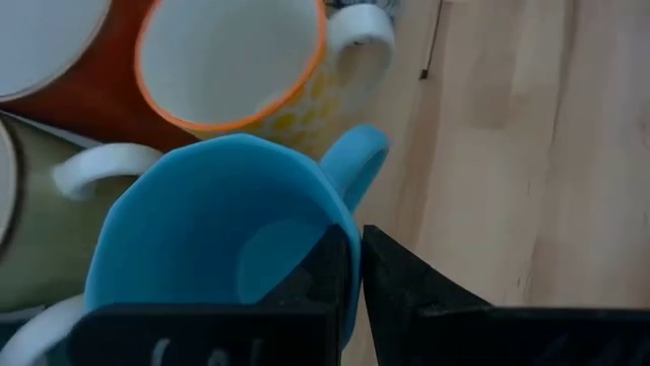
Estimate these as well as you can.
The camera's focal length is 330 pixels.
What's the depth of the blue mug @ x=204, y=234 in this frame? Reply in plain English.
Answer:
The distance from the camera to the blue mug @ x=204, y=234 is 15.2 centimeters.
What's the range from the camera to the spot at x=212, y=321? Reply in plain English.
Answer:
The range from the camera to the spot at x=212, y=321 is 3.5 centimeters.
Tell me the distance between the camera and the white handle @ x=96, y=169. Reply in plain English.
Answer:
The camera sees the white handle @ x=96, y=169 at a depth of 13.6 centimeters.
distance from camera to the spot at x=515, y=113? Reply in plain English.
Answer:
The spot at x=515, y=113 appears at a camera distance of 34.7 centimeters.
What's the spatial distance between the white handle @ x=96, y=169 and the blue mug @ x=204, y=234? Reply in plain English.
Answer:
The Euclidean distance from the white handle @ x=96, y=169 to the blue mug @ x=204, y=234 measures 5.1 centimeters.
